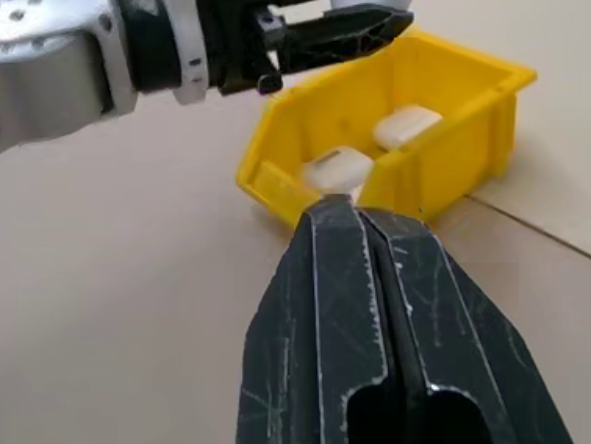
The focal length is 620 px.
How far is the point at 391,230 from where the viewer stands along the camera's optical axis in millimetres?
79

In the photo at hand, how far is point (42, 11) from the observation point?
260 mm

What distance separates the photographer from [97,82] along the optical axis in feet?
0.900

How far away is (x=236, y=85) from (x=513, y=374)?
26.9 centimetres

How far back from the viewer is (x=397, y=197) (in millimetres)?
357

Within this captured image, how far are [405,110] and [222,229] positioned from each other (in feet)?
0.538

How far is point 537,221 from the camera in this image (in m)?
0.384

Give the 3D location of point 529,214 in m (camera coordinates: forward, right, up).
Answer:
(0.388, 0.148, 0.005)

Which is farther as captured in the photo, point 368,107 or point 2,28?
point 368,107

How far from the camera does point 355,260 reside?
0.072 meters

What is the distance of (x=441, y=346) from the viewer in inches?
2.48

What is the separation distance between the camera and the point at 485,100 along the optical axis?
373 mm

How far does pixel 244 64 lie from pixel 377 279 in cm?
25.1

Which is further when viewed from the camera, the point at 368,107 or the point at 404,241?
the point at 368,107

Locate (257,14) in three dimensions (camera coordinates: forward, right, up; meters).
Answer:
(0.293, -0.018, 0.100)

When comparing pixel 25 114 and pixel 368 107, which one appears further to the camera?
pixel 368 107

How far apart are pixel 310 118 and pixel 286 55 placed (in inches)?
4.93
